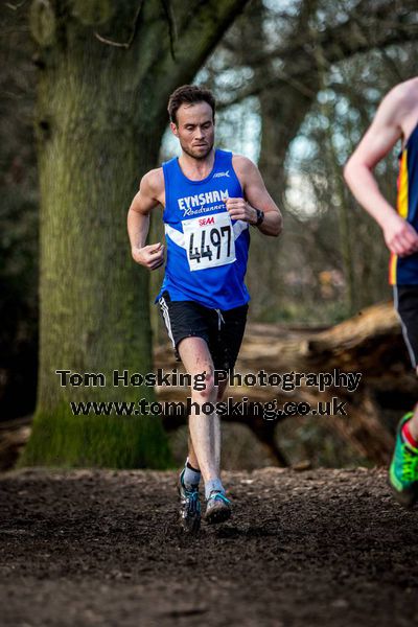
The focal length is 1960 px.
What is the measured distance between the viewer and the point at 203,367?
1019 cm

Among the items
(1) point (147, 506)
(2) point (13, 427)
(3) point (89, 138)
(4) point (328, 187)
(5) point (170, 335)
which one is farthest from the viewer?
(4) point (328, 187)

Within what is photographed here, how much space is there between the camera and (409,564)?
26.6 ft

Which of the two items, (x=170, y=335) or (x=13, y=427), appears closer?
(x=170, y=335)

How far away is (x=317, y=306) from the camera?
30.2 meters

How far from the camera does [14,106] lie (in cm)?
2909

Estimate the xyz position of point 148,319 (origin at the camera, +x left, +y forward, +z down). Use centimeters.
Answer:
(53, 1730, 5)

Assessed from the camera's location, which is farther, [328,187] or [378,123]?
[328,187]

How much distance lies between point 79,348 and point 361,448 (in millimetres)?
4312

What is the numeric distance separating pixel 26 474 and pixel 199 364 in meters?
6.52

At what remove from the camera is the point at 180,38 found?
56.1 ft

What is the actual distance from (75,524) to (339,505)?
5.37ft

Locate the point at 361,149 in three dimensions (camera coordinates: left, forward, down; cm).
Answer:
(-63, 808, -67)

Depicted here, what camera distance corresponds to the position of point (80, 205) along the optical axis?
1692 centimetres

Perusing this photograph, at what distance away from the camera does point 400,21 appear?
25.4 m

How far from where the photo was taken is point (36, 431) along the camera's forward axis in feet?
57.1

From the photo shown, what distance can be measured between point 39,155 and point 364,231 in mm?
8609

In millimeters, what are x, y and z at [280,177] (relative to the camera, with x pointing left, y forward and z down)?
(-1081, 29562, -2059)

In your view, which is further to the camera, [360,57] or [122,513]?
[360,57]

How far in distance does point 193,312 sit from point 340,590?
3643 millimetres

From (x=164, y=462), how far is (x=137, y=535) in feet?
23.0

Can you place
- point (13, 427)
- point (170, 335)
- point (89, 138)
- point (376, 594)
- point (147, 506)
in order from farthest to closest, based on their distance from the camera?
1. point (13, 427)
2. point (89, 138)
3. point (147, 506)
4. point (170, 335)
5. point (376, 594)

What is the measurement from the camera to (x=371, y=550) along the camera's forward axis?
29.1 feet
